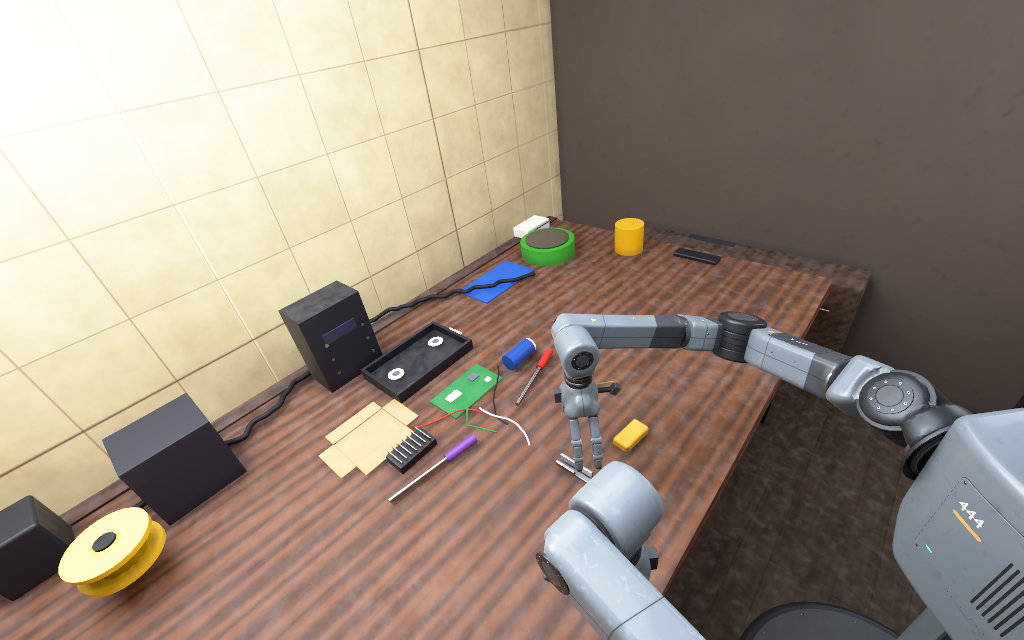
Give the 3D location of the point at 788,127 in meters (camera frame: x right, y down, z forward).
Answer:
(1.226, -0.854, 1.978)

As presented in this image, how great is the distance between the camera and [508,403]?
1.404 metres

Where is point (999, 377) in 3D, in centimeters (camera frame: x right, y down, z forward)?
(211.6, 25.0, 193.5)

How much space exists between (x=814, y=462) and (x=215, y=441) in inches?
89.91

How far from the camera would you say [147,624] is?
994 mm

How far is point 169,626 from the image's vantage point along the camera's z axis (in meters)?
0.985

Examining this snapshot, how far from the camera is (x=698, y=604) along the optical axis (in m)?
1.576

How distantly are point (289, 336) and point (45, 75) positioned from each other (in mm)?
1045

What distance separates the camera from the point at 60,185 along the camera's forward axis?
1241 millimetres

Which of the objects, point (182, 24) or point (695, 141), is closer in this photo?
point (182, 24)

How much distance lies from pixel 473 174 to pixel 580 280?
0.891m

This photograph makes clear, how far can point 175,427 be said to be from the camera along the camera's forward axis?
1179 millimetres

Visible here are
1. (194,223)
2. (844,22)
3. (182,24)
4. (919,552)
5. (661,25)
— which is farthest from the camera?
(661,25)

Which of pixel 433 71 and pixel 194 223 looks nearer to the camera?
pixel 194 223

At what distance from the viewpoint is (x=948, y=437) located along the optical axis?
0.635 metres

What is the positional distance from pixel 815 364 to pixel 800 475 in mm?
1376

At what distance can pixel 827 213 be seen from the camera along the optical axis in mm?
2047

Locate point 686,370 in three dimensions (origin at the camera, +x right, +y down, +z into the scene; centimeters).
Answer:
(55.8, 16.1, 142.5)

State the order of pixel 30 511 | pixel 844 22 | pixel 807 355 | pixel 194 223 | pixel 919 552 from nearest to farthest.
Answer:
pixel 919 552, pixel 807 355, pixel 30 511, pixel 194 223, pixel 844 22

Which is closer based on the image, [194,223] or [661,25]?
[194,223]

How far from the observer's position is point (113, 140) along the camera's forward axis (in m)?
1.293

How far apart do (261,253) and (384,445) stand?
36.48 inches

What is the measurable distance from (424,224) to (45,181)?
1.316 metres
